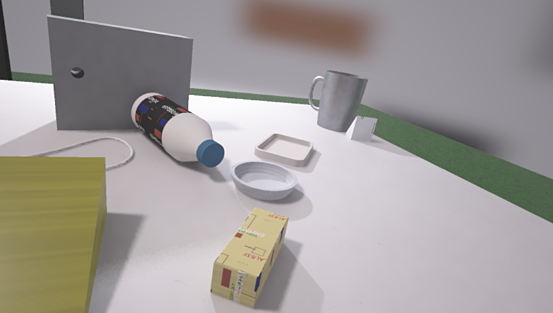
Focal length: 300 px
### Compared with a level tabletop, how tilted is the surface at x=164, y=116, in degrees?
44

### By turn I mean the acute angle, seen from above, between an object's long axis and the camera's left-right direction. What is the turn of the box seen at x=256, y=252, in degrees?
74

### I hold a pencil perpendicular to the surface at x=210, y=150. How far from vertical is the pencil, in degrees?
90

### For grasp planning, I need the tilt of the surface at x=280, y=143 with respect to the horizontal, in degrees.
0

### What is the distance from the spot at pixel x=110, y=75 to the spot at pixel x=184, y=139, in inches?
7

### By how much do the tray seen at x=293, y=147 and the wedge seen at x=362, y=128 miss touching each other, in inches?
5

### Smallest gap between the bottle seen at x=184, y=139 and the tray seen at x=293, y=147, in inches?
3

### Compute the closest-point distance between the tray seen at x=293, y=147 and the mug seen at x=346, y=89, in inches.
6

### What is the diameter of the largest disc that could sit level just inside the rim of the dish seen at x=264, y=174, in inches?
3

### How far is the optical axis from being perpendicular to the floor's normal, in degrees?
21

